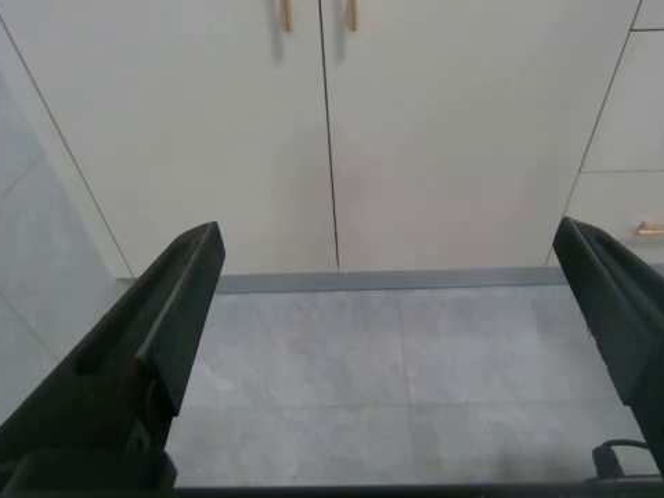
From the camera's viewpoint, the farther of point [494, 169] and point [224, 71] is point [494, 169].
As the crow flies, the double-door cabinet @ [332, 125] to point [72, 90] is fifteen inches.
In this photo, of point [605, 107] and point [549, 310], the more distant one is point [549, 310].
From the camera, point [61, 345] is more distant than point [638, 79] by seven inches.
Measured from the camera, the double-door cabinet @ [332, 125] is twenty-seven inches away.
